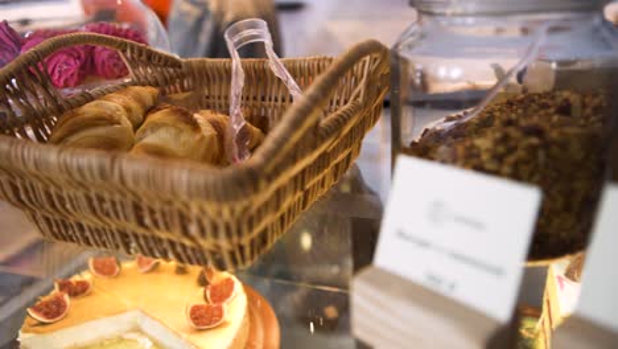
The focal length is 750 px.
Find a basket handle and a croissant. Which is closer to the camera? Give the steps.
Basket handle: pixel (312, 109), depth: about 57.2 cm
Croissant: pixel (104, 120), depth: about 70.5 cm
Depths: 57.2 < 70.5
Closer: basket handle
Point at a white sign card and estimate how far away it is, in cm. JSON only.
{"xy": [458, 233], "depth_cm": 49.6}
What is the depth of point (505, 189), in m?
0.48
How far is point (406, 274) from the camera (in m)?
0.52
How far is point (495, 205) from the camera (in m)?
0.48
